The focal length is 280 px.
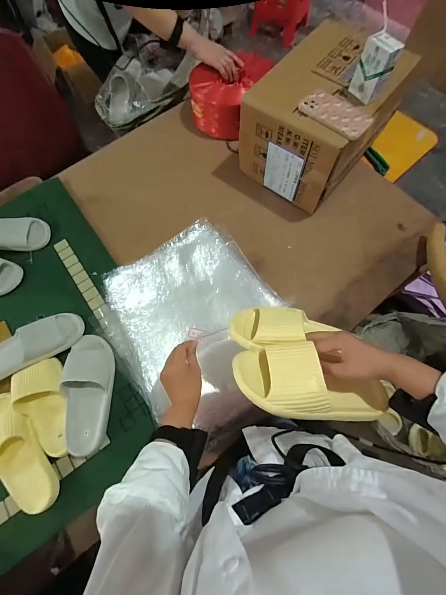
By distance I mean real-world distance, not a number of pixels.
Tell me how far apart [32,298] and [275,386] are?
2.259 feet

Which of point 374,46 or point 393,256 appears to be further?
point 393,256

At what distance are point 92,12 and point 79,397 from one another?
47.49 inches

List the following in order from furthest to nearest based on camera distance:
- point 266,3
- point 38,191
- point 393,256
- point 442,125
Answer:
point 266,3 → point 442,125 → point 38,191 → point 393,256

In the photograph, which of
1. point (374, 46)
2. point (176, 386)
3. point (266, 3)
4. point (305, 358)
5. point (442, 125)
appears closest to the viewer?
point (305, 358)

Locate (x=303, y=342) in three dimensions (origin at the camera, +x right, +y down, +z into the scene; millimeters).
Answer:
(126, 70, 434)

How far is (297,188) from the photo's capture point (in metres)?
0.760

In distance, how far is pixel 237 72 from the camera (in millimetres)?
846

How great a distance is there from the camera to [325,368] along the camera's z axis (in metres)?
0.415

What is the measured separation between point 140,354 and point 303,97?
69.6cm

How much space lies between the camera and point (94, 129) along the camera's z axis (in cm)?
161.0

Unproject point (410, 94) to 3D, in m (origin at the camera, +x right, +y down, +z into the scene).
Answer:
(1.163, -1.262, 1.715)

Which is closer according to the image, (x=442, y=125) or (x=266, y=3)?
(x=442, y=125)

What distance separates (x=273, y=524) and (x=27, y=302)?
75.4cm

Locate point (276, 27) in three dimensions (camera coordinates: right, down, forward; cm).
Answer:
(35.5, -180.7, 184.8)

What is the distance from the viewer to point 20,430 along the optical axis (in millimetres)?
593

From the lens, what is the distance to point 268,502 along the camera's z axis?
329 mm

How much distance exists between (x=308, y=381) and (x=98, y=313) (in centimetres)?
55.2

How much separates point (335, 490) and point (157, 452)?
0.244m

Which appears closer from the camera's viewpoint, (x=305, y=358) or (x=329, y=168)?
(x=305, y=358)

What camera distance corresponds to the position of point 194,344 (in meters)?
0.522

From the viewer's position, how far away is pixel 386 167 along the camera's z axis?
83.4 cm

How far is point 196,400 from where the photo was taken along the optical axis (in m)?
0.475
